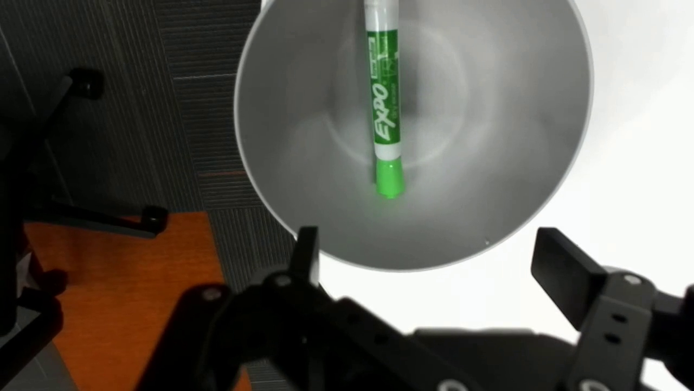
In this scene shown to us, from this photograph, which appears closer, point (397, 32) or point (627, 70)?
point (397, 32)

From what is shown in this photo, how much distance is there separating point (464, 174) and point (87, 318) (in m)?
1.471

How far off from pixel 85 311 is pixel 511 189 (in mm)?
1478

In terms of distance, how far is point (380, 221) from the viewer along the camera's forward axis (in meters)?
0.254

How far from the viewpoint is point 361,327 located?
89mm

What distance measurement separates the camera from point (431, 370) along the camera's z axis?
73 mm

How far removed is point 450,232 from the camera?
243 millimetres

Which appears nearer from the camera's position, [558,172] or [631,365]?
[631,365]

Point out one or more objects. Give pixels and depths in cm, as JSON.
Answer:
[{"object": "green marker", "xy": [386, 92], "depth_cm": 22.9}, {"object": "silvery-grey bowl", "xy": [504, 141], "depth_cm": 24.1}]

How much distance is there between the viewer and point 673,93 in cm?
25.4

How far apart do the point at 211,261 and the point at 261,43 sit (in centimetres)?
113.5

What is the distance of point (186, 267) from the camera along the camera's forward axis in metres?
1.223

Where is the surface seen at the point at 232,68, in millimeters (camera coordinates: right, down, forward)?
(-285, -310, 957)

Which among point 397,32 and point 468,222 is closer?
point 397,32

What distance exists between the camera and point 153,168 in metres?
1.076

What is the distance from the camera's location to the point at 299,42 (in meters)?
0.206

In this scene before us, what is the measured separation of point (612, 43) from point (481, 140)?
0.096m

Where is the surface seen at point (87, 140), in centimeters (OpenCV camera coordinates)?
(-68.8, -14.7, 104.1)
